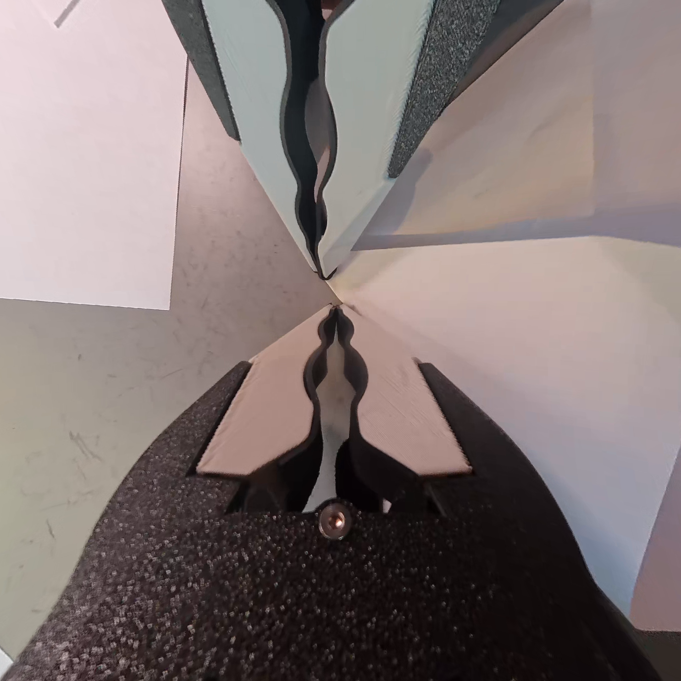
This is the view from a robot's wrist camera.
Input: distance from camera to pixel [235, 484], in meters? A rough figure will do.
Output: about 0.06 meters
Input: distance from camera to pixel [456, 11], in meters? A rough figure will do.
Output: about 0.06 meters
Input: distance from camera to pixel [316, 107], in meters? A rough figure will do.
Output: about 0.12 meters
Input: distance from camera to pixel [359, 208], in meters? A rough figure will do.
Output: about 0.11 meters
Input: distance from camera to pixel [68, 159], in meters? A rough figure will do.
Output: about 0.18 meters
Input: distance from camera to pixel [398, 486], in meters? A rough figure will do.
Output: about 0.07 meters
